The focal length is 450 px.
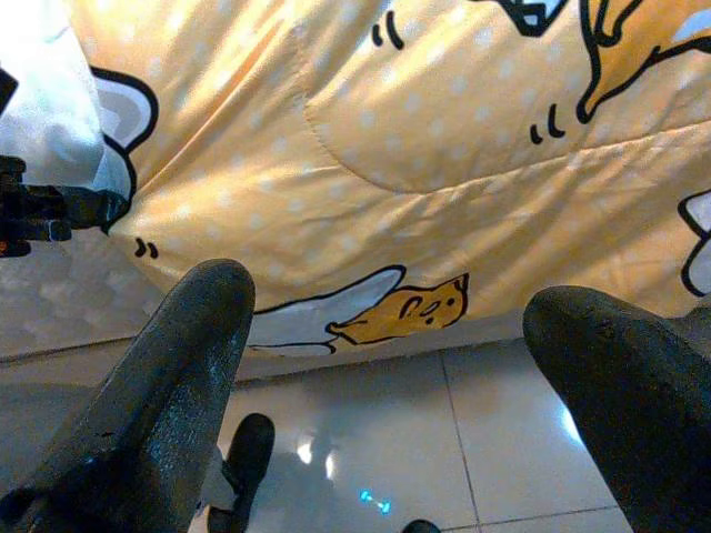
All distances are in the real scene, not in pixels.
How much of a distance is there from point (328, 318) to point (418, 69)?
0.216 m

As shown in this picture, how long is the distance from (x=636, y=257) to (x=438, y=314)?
181 millimetres

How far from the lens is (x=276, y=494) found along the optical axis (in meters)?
0.687

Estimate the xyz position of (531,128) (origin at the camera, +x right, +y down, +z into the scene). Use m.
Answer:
(0.117, -0.090, 0.294)

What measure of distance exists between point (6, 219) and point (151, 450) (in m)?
0.251

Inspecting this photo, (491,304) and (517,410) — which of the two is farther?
(517,410)

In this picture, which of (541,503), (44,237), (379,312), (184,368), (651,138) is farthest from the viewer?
(541,503)

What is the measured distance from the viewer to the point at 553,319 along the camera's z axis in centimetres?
9.3

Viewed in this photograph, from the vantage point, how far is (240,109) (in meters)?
0.262

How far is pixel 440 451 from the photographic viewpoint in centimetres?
67.8

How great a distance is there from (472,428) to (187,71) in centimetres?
62.6

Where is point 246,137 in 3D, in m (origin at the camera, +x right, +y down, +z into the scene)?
(-0.066, -0.077, 0.272)

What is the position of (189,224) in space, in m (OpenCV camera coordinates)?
(-0.112, -0.027, 0.304)

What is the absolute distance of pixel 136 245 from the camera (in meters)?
0.317

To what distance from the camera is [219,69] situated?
253 mm

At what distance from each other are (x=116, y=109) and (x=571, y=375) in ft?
0.997

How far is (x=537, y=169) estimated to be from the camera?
318 mm

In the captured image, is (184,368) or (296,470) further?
(296,470)

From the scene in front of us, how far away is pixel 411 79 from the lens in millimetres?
271

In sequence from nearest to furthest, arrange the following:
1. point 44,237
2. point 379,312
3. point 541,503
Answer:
point 44,237, point 379,312, point 541,503

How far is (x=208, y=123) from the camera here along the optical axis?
270 millimetres

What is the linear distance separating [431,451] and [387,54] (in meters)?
0.591

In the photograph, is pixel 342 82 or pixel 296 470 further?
pixel 296 470
